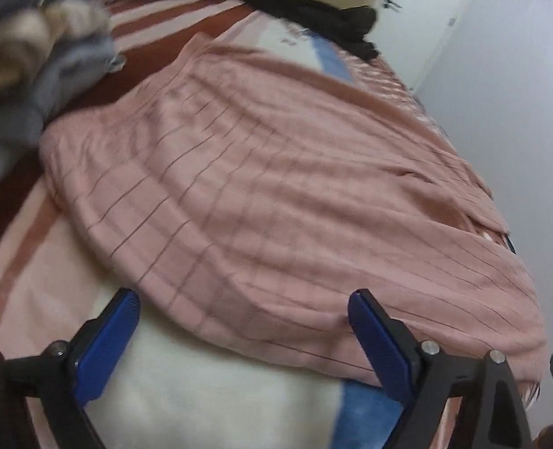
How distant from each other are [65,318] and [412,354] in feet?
0.47

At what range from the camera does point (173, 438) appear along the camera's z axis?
0.277ft

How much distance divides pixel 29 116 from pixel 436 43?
3155 millimetres

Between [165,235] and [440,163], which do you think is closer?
[165,235]

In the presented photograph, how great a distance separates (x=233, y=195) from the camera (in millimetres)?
150

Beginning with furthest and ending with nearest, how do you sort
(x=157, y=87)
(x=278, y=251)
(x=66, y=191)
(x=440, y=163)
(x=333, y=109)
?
1. (x=440, y=163)
2. (x=333, y=109)
3. (x=157, y=87)
4. (x=278, y=251)
5. (x=66, y=191)

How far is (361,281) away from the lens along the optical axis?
0.15m

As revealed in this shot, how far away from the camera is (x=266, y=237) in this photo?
14.1cm

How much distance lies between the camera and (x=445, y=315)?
16.3 cm

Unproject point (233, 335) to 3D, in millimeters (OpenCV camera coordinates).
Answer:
(-17, 47, 108)

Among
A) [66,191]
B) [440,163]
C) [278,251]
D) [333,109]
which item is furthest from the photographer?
[440,163]

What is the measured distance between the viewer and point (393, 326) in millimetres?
86

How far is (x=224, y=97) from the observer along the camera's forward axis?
224mm

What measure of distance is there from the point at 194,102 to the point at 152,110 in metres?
0.06

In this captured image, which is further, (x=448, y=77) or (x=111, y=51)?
(x=448, y=77)

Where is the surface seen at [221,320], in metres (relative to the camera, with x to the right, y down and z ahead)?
(-0.022, 0.040, 0.106)

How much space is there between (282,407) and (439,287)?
0.490 feet

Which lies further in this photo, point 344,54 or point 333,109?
point 344,54

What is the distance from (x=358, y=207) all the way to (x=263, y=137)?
0.10 m

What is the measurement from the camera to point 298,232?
15.3cm

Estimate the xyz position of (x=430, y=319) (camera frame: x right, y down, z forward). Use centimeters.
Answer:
(10.7, 6.4, 15.5)

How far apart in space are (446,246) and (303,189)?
0.496 ft

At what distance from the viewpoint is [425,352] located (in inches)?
2.70
